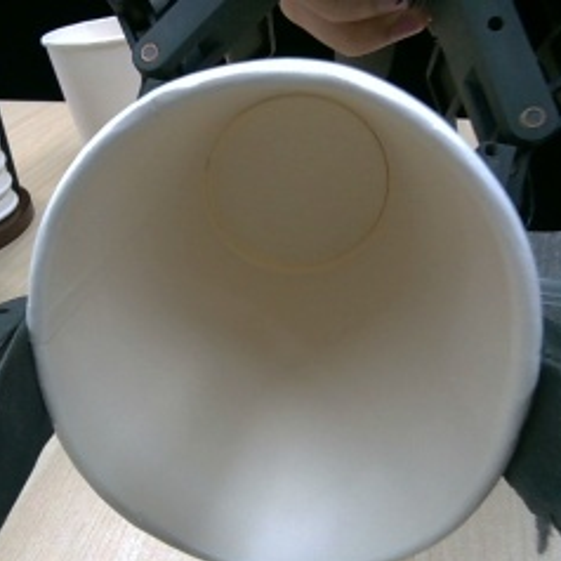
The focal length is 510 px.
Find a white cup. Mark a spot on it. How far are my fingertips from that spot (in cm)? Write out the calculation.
Where the fingertips would meet: at (253, 317), depth ≈ 11.4 cm
White cup: at (284, 319), depth ≈ 13.1 cm
Forward = object depth - fingertip depth = 13.1 - 11.4 = 1.7 cm
Right of the fingertips ≈ 0.9 cm
Down from the fingertips ≈ 0.2 cm
Total distance = sqrt(forward^2 + right^2 + down^2) = sqrt(1.7^2 + 0.9^2 + 0.2^2) = 1.9 cm
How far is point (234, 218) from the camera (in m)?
0.140
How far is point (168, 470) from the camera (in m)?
0.088
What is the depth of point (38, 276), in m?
0.071
